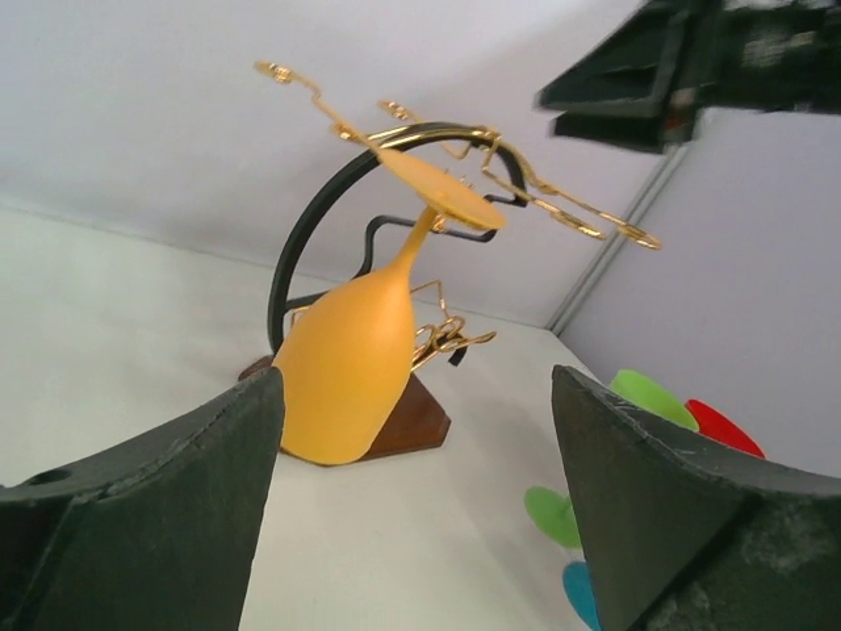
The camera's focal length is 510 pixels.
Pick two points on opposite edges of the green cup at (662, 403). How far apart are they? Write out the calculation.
Actual span: about 8.4 cm
Edges: (616, 376), (698, 425)
Span in pixels = sqrt((698 - 616)^2 + (425 - 376)^2) = 96 px
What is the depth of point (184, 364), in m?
0.45
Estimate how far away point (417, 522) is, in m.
0.43
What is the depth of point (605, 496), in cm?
10.8
